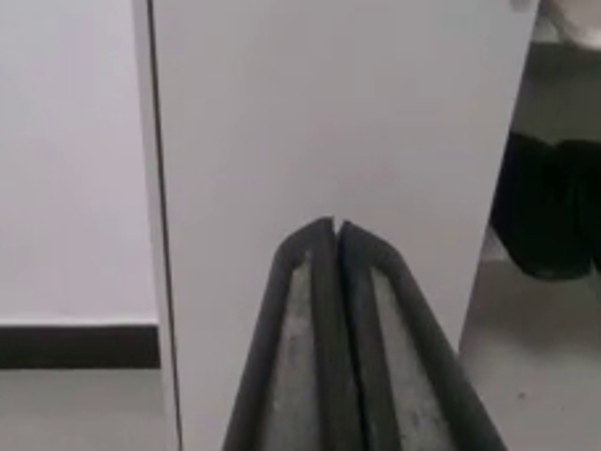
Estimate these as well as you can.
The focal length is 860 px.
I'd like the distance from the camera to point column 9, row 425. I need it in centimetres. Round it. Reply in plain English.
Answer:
Point column 9, row 425 appears at a camera distance of 97 cm.
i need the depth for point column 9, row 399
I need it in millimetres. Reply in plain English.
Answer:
From the lens, point column 9, row 399 is about 1001 mm away.
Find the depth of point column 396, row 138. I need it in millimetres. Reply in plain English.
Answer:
From the lens, point column 396, row 138 is about 574 mm away.
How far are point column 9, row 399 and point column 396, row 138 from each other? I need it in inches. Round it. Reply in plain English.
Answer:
The actual distance between point column 9, row 399 and point column 396, row 138 is close to 26 in.
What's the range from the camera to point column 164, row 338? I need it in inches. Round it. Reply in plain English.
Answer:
From the viewpoint of this photo, point column 164, row 338 is 26 in away.
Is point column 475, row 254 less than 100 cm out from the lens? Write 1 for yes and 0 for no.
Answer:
1
